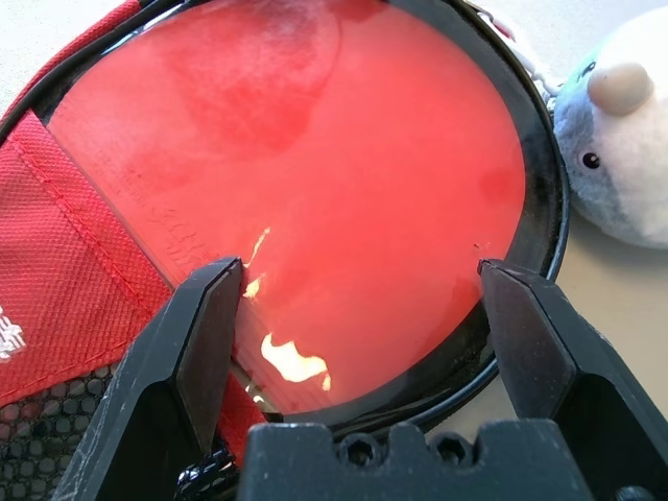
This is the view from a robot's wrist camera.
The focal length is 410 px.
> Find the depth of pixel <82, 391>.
Roughly 0.099 metres.
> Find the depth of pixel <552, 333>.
Roughly 0.081 metres.
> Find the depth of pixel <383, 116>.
Roughly 0.147 metres.
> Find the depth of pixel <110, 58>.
Roughly 0.137 metres.
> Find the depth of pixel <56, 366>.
Roughly 0.099 metres.
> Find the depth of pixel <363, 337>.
Roughly 0.120 metres.
